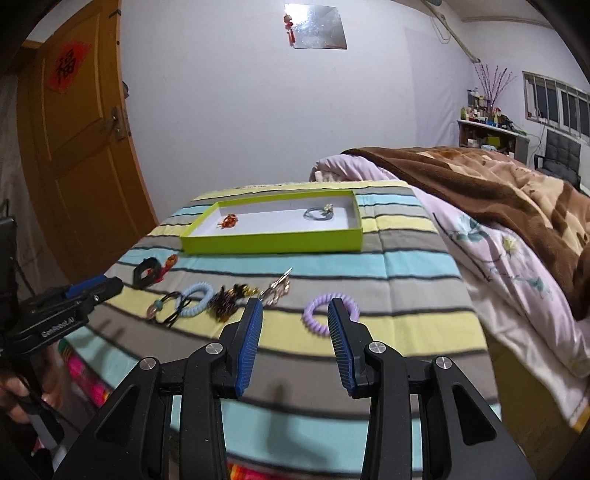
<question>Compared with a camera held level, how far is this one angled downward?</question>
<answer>Approximately 31 degrees</answer>
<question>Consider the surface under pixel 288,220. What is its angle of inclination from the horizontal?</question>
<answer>Approximately 1 degree</answer>
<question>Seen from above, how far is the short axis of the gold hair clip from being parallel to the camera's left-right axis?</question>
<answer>Approximately 48 degrees</answer>
